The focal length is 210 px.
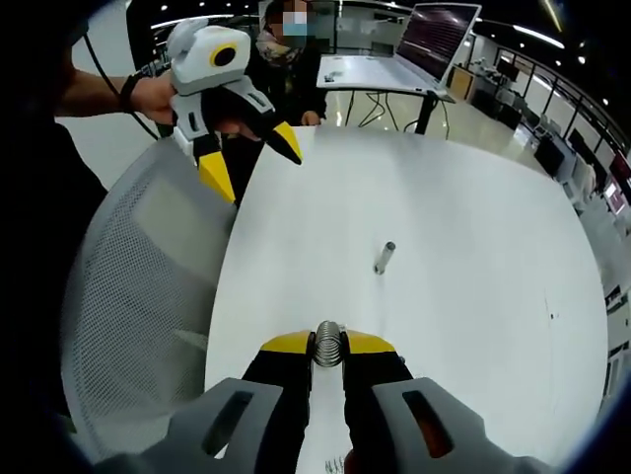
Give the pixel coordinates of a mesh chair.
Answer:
(127, 296)

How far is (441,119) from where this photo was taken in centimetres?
216.8

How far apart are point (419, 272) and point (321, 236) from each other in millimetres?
143

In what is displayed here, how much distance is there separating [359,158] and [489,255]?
0.993ft

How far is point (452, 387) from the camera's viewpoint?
17.4 cm

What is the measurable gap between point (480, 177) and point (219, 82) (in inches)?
21.03

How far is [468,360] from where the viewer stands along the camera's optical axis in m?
0.189

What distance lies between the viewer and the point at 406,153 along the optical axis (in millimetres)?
402

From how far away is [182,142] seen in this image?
0.459 ft

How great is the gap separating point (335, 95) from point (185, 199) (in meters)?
2.830

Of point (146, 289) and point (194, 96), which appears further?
point (146, 289)

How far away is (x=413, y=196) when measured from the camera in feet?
1.093

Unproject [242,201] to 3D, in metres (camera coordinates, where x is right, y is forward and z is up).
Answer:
(-0.136, 0.328, 0.066)

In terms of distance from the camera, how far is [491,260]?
26.5 cm

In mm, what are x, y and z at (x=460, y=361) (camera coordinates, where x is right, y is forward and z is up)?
(175, 190, -153)

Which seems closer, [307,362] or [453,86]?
[307,362]

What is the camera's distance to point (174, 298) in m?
0.231

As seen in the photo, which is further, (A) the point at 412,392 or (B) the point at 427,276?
(B) the point at 427,276
